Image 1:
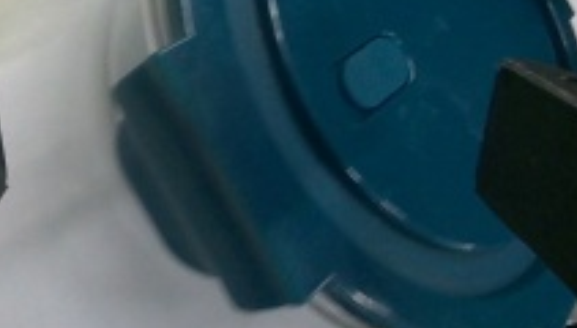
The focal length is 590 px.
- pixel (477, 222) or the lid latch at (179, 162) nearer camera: The lid latch at (179, 162).
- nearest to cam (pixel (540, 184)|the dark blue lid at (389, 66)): Pixel (540, 184).
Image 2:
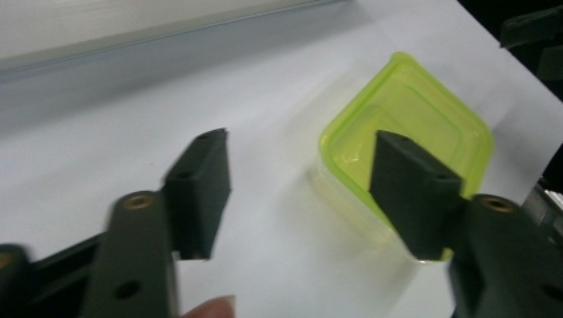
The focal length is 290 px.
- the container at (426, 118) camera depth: 29.3 cm.
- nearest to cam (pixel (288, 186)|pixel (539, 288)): Pixel (539, 288).
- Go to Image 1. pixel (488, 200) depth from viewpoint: 10.5 cm.
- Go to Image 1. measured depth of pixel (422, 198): 12.7 cm.
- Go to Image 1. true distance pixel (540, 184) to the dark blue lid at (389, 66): 4.6 cm.
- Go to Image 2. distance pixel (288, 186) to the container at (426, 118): 17.6 cm.
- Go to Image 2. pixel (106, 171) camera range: 17.4 cm.
